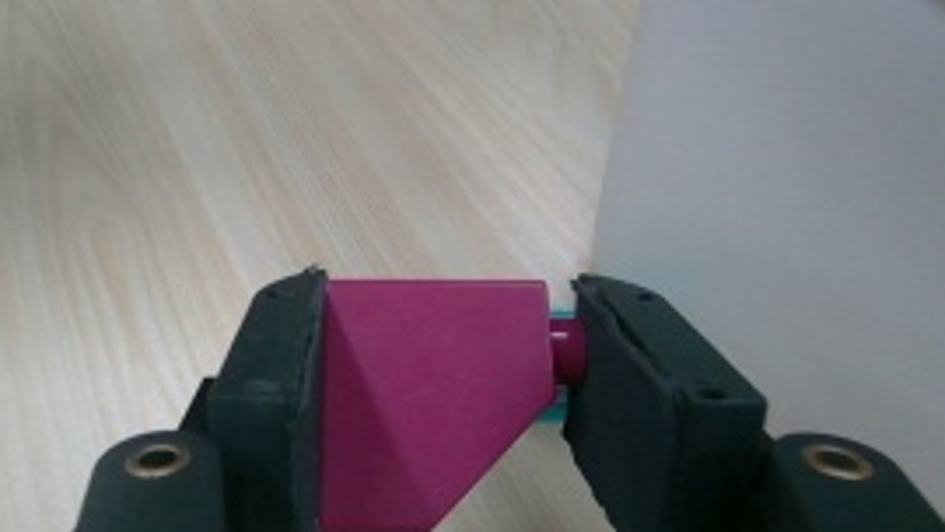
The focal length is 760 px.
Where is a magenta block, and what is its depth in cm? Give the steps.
Pixel: (435, 355)
Endpoints: (437, 281), (437, 519)
Size in the image = 519 - 281 = 238 px
Real size ≈ 2.9 cm
Distance from the camera = focal length * real size / size in the image = 760 * 2.9 / 238 = 9.3 cm
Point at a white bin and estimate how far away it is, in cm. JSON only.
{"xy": [866, 201], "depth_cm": 10.8}
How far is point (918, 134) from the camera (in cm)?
9.5
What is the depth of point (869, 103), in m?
0.099
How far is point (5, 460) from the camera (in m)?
0.220
